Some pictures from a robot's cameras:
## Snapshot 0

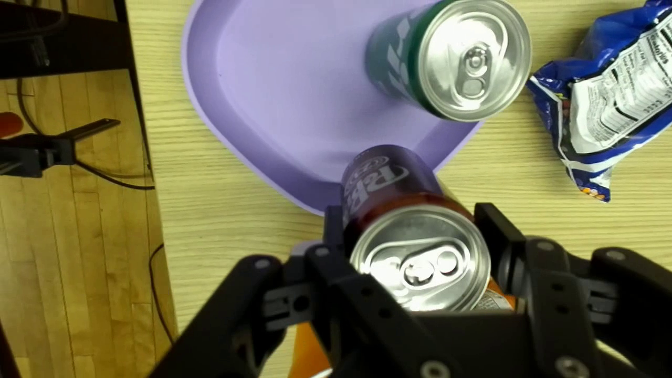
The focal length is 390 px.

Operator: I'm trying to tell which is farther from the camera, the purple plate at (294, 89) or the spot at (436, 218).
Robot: The purple plate at (294, 89), it's more distant.
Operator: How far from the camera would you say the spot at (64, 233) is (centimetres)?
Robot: 104.1 cm.
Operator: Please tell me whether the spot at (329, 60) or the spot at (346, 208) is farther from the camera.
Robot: That's the spot at (329, 60).
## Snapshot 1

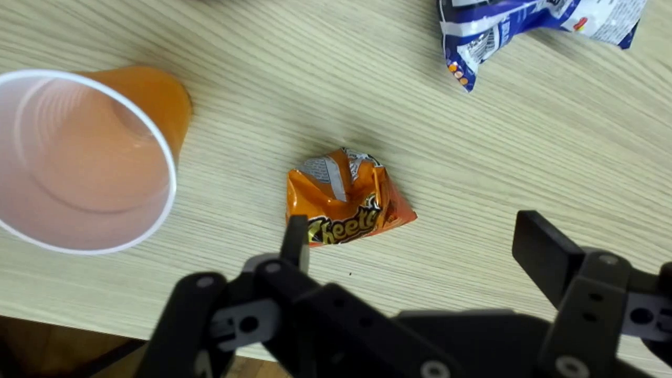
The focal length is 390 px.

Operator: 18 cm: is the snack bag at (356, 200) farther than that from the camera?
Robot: Yes.
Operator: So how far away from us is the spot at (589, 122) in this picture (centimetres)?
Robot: About 32.6 cm from the camera.
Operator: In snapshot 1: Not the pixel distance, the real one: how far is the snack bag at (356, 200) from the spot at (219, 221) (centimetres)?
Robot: Estimated: 13.4 cm.
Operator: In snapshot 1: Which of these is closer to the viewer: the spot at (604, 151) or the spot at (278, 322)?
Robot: The closer one is the spot at (278, 322).
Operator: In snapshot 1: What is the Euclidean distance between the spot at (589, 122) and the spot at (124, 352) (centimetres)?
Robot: ~147.4 cm
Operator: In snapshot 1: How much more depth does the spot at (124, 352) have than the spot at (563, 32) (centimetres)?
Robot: 100.5 cm.
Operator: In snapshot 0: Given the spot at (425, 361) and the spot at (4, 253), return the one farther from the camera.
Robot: The spot at (4, 253).
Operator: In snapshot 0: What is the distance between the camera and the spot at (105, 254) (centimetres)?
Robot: That's 107.7 cm.
